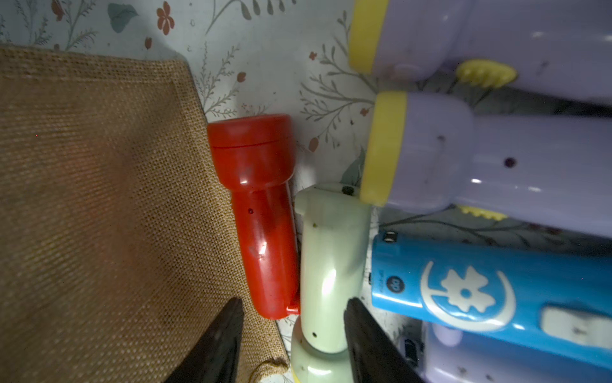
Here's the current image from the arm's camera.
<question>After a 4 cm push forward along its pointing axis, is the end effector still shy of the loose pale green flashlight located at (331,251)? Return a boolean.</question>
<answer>False</answer>
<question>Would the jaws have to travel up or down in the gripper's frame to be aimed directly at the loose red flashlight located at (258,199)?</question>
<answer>Shift up.</answer>
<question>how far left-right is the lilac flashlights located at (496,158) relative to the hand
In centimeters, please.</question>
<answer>6.4 cm right or so.</answer>
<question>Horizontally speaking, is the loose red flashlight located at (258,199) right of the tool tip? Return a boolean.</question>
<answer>False</answer>
